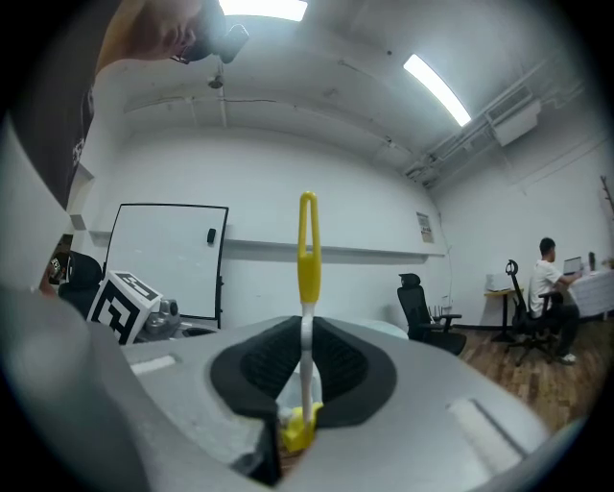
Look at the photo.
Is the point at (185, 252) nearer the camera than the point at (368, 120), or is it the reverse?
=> The point at (185, 252).
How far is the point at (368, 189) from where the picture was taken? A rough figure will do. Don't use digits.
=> One hundred ninety-seven centimetres.
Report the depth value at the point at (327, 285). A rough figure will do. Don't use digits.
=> One hundred fifty-eight centimetres.
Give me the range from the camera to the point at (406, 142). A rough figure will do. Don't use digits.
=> One hundred ninety-two centimetres.
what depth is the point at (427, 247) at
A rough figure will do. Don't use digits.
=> Two hundred thirteen centimetres.
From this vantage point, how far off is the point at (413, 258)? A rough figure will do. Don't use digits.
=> Two hundred sixteen centimetres.
